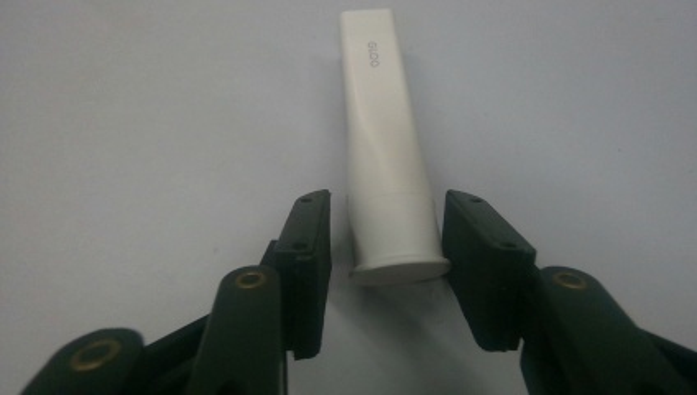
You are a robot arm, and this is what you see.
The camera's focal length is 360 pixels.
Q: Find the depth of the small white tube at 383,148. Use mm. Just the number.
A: 99
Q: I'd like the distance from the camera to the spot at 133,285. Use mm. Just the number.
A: 106
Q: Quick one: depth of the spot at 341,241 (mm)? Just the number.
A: 112
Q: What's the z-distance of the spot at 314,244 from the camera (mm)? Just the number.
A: 70
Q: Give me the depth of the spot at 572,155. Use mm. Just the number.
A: 123
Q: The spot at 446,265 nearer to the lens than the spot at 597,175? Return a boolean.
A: True
